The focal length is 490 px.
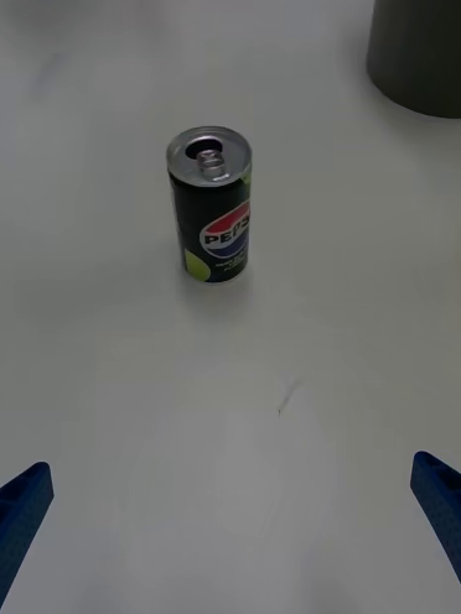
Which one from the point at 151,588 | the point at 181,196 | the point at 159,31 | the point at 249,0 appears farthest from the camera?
the point at 249,0

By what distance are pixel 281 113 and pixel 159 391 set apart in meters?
0.301

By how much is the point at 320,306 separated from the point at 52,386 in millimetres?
194

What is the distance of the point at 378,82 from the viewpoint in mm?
489

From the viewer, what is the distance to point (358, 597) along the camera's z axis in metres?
0.257

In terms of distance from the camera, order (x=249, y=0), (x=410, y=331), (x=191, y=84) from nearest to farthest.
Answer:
1. (x=410, y=331)
2. (x=191, y=84)
3. (x=249, y=0)

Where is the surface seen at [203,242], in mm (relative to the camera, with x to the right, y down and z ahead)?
(-18, -43, 326)

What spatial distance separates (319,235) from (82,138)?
233 mm

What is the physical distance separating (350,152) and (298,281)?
0.500 ft

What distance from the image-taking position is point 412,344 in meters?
0.342

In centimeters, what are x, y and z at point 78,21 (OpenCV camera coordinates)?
(-16.7, -31.4, 54.7)

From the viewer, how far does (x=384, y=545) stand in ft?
0.890

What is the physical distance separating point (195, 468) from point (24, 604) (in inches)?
4.56

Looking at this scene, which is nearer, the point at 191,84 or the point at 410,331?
the point at 410,331

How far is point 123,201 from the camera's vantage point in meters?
0.408

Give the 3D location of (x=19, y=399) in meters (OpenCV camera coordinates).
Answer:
(-0.137, 0.060, 0.311)

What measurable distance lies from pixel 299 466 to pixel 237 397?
0.191ft

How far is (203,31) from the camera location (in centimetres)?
54.2

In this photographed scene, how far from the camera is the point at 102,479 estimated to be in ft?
0.939

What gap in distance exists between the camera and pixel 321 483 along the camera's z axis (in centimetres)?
28.9

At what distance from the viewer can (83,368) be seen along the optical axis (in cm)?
32.5

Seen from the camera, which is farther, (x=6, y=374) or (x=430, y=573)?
(x=6, y=374)
